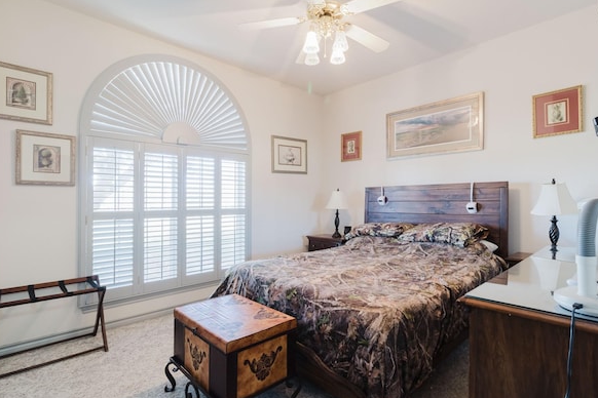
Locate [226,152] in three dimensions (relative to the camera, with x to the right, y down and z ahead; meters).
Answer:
(-0.86, -0.55, 3.74)

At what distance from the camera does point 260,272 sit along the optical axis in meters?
2.33

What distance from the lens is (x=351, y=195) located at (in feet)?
14.7

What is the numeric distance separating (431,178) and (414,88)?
111cm

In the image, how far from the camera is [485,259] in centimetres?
262

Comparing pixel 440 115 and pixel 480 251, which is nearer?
pixel 480 251

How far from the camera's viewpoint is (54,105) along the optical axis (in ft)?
8.80

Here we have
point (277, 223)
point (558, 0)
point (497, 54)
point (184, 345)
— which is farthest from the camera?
point (277, 223)

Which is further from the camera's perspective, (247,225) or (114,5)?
(247,225)

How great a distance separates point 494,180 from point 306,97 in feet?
8.83

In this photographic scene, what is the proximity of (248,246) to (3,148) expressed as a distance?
2.44m

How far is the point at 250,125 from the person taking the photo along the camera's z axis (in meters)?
3.98

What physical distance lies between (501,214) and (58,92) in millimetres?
4155

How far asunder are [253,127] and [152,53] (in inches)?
52.7

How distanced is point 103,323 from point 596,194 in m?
4.19

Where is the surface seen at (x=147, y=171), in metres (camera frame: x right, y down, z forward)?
(-1.52, -0.27, 3.17)

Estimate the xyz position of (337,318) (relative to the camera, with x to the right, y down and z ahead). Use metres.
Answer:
(0.20, 0.63, 1.65)

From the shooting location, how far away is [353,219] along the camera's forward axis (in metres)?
4.45

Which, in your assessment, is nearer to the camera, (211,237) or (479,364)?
(479,364)

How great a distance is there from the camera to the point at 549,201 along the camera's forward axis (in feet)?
8.09

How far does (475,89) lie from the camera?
3334 millimetres

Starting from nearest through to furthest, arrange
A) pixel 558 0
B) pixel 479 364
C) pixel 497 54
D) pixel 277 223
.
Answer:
pixel 479 364
pixel 558 0
pixel 497 54
pixel 277 223

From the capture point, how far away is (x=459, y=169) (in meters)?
3.46
